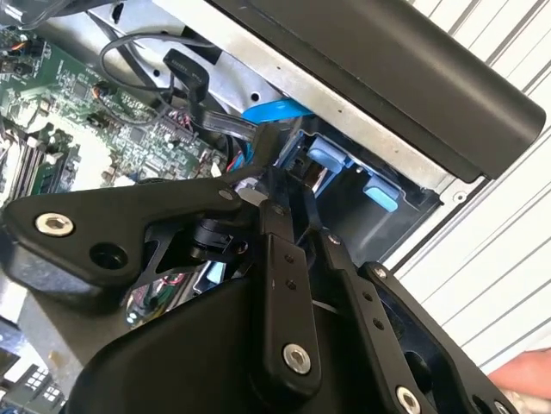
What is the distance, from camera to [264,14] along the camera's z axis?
0.120m

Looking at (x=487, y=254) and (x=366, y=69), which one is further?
(x=487, y=254)

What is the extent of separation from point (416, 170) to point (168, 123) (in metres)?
0.228

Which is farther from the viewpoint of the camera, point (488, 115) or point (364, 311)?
point (488, 115)

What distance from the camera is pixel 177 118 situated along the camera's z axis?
29.4cm

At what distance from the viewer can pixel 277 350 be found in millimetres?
65

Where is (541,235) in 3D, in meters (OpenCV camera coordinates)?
(0.241, 0.028, 0.305)

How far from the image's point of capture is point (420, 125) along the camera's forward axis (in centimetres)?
13.0

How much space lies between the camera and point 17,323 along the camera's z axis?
0.068 m

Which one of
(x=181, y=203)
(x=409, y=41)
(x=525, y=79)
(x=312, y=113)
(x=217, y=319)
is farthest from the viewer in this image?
(x=525, y=79)

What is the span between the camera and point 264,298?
77mm

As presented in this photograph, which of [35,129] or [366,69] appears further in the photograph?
[35,129]

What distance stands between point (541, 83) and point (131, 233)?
309mm

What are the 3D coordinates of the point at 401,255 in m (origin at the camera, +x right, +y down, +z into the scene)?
(0.059, 0.023, 0.157)

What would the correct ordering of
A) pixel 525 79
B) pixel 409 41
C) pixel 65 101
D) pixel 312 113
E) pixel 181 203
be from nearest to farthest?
pixel 181 203
pixel 409 41
pixel 312 113
pixel 525 79
pixel 65 101

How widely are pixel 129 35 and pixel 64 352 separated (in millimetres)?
190

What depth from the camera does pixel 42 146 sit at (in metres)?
0.306

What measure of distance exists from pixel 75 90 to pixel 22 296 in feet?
0.958

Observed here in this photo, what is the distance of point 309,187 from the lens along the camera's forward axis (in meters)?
0.163

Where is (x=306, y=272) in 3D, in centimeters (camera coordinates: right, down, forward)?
(0.9, 1.8, 9.2)

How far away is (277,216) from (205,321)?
2.04 inches

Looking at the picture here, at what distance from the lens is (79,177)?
1.096 feet

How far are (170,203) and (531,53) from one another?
0.288 m
